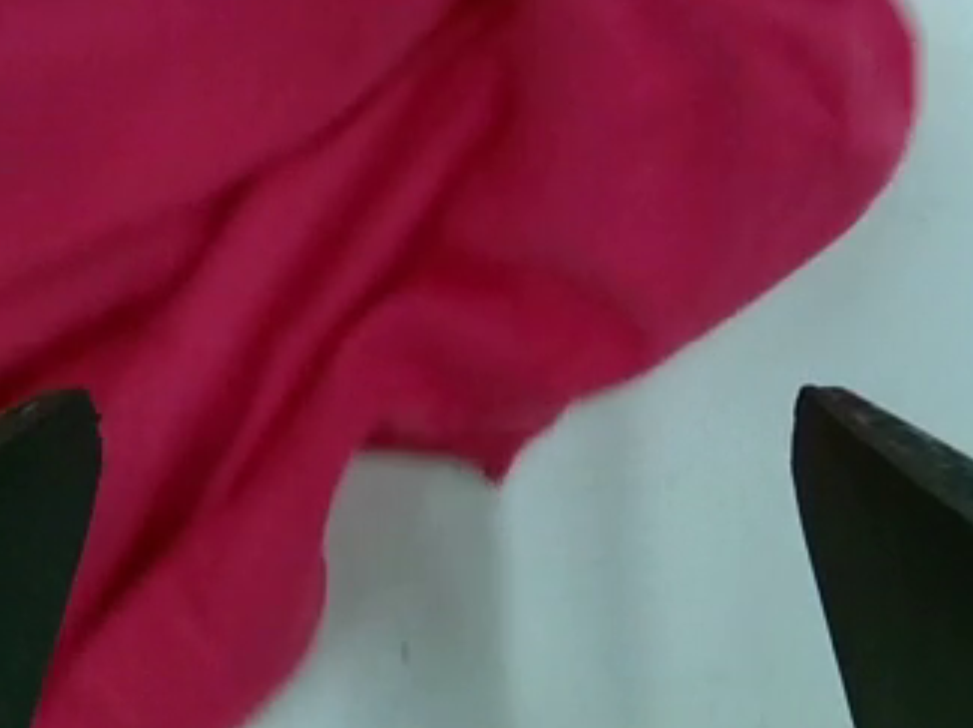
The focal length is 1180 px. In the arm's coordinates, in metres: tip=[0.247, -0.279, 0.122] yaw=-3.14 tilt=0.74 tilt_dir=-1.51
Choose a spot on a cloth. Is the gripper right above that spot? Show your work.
Cloth: pixel (357, 88)
Going straight down, the gripper lands at: (476, 304)
Offset right in the image ≈ -0.022 m
Offset up in the image ≈ 0.042 m
Image right, in the arm's axes = (cos(yaw), sin(yaw)) = (cos(-3.14), sin(-3.14)) = (-1.000, -0.002)
Image up, in the arm's axes = (-sin(yaw), cos(yaw)) = (0.002, -1.000)
Move = offset right × image right + offset up × image up = -0.022 × (-1.000, -0.002) + 0.042 × (0.002, -1.000) = (0.022, -0.042) m
Goal = tip + move = (0.247, -0.279) + (0.022, -0.042) = (0.269, -0.321) m
Length of the move = √(0.022² + (-0.042)²) = 0.047 m
Lined up (within 0.02 m)? 0.047 ≥ 0.02, so no
